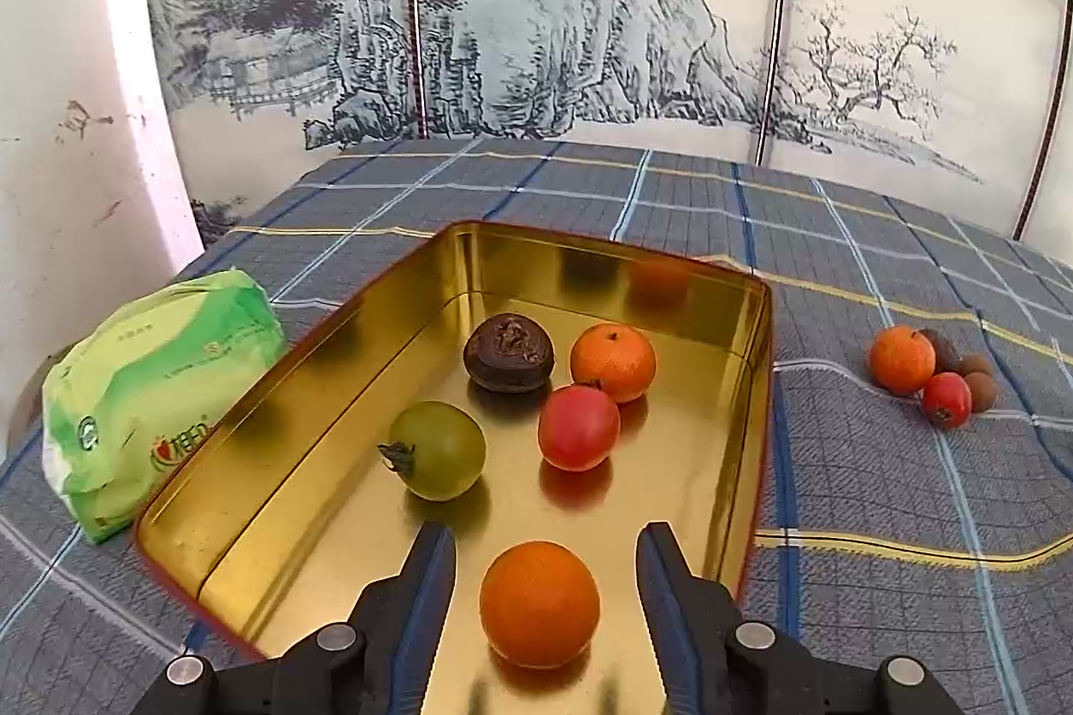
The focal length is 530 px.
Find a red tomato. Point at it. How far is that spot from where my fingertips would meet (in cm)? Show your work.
Where the fingertips would meet: at (546, 539), depth ≈ 13.1 cm
Red tomato: at (579, 427), depth ≈ 19.8 cm
Forward = object depth - fingertip depth = 19.8 - 13.1 = 6.7 cm
Right of the fingertips ≈ 1.2 cm
Down from the fingertips ≈ -2.5 cm
Total distance = √(forward² + right² + down²) = √(6.7² + 1.2² + (-2.5)²) = 7.3 cm
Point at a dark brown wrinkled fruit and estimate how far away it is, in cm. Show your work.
Pixel: (509, 351)
Opposite edges: (463, 354), (553, 354)
Apparent span = 553 - 463 = 90 px
Actual span ≈ 4.1 cm
Depth = focal length × actual span / apparent span = 530 × 4.1 / 90 = 24.1 cm
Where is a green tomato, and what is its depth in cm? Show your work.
Pixel: (438, 450)
Opposite edges: (400, 413), (472, 486)
Apparent span = √((472 - 400)² + (486 - 413)²) = 103 px
Actual span ≈ 3.7 cm
Depth = focal length × actual span / apparent span = 530 × 3.7 / 103 = 19.0 cm
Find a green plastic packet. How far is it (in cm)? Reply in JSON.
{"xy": [150, 386], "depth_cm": 17.2}
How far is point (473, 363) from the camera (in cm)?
24.0
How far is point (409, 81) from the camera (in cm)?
63.2
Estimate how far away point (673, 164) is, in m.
0.53
